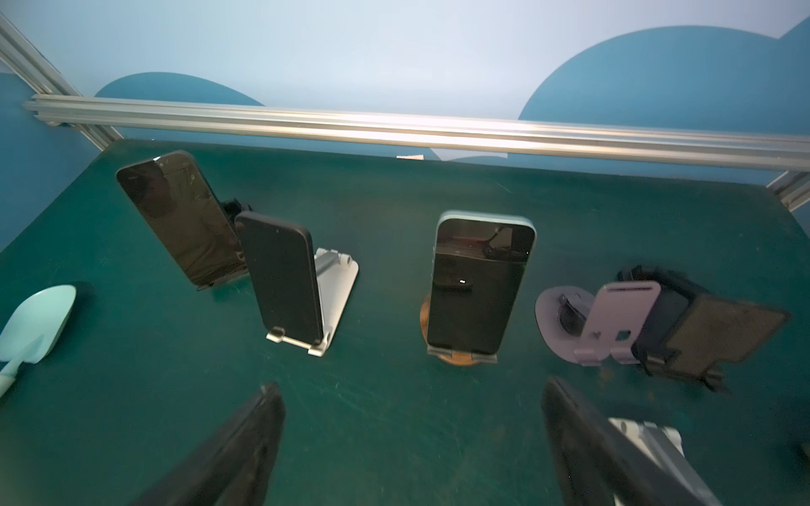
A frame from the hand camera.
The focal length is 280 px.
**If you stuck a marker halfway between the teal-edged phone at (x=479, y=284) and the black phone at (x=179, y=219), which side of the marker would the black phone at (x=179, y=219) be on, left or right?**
Left.

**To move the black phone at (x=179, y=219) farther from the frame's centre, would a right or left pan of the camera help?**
Right.

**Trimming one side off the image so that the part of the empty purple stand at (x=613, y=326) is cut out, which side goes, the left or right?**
Right.

